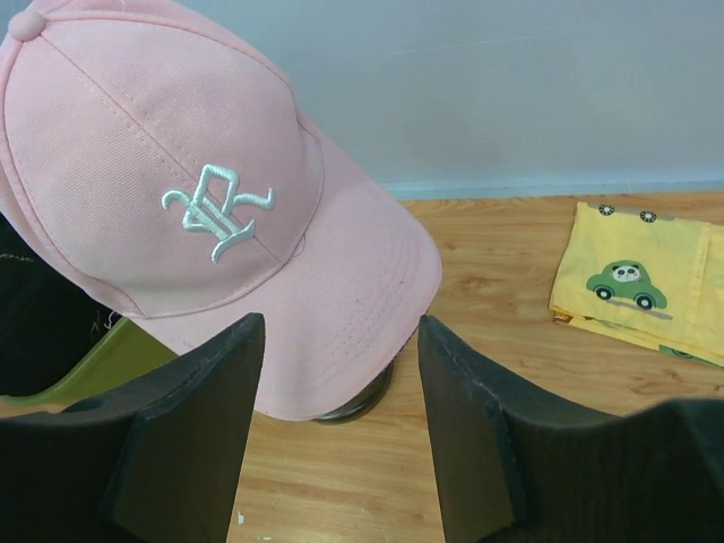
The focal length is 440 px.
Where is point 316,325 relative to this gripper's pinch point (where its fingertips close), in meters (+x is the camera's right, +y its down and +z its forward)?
(-0.016, 0.010, 0.083)

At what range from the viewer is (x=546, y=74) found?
0.521 m

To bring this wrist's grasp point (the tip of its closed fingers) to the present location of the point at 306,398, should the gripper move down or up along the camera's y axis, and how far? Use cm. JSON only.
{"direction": "down", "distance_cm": 5.2}

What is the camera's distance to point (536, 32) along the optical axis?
18.86 inches

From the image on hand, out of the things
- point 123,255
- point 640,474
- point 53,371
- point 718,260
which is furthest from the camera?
point 718,260

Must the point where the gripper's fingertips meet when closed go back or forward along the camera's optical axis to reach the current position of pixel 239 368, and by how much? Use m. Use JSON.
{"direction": "back", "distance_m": 0.029}

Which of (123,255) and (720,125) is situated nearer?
(123,255)

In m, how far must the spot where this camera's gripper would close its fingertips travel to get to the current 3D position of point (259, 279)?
0.098

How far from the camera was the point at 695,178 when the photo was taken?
61.7cm

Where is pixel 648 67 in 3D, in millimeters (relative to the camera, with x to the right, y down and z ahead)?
(329, -228, 493)

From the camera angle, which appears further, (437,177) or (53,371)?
(437,177)

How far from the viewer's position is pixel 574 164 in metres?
0.635

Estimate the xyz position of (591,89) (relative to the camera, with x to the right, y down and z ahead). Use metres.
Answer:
(0.282, -0.217, 0.529)

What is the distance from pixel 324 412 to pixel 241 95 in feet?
0.548

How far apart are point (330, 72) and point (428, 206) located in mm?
248

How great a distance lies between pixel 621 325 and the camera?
0.523 m

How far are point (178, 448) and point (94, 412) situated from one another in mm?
17

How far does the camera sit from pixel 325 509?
0.502 meters

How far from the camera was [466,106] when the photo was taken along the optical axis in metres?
0.578

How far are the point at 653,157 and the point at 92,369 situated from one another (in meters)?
0.766

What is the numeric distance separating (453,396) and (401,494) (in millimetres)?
454

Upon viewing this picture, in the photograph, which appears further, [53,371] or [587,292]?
[587,292]

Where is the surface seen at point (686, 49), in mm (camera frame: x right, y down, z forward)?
(353, -236, 470)

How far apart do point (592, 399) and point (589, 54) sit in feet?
1.282

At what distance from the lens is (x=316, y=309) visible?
0.764 feet

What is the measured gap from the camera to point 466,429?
0.281ft

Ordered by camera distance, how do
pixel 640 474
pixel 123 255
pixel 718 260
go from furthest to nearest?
pixel 718 260 → pixel 123 255 → pixel 640 474
